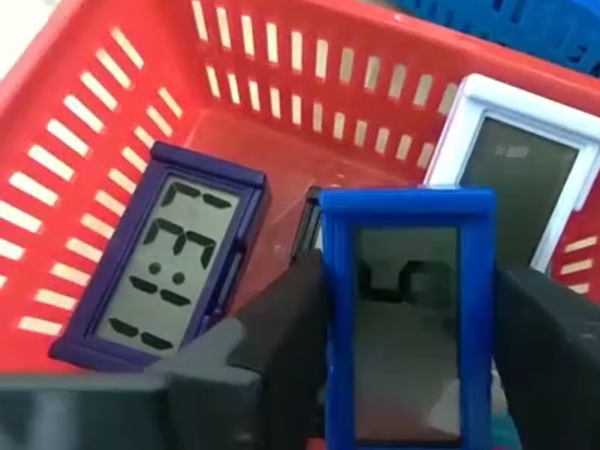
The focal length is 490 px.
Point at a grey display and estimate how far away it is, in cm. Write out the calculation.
Location: (144, 322)
Opposite edges: (134, 347), (202, 184)
Apparent span = √((202 - 134)² + (347 - 184)²) = 177 px
Physical span ≈ 4.5 cm
Depth = focal length × physical span / apparent span = 490 × 4.5 / 177 = 12.5 cm
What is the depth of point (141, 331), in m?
0.119
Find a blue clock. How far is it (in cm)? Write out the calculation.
Location: (407, 235)
Opposite edges: (331, 319), (491, 319)
Apparent span = 491 - 331 = 160 px
Physical span ≈ 3.0 cm
Depth = focal length × physical span / apparent span = 490 × 3.0 / 160 = 9.2 cm
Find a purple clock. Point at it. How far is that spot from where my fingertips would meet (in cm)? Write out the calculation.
Where the fingertips would meet: at (408, 270), depth ≈ 11.0 cm
Purple clock: at (157, 295), depth ≈ 12.3 cm
Ahead = object depth - fingertip depth = 12.3 - 11.0 = 1.3 cm
Right of the fingertips ≈ -6.2 cm
Down from the fingertips ≈ 0.9 cm
Total distance = √(ahead² + right² + down²) = √(1.3² + (-6.2)² + 0.9²) = 6.4 cm
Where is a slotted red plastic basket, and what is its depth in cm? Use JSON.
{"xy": [195, 53], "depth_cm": 13.9}
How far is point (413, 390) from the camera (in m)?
0.091
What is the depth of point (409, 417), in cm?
9.1
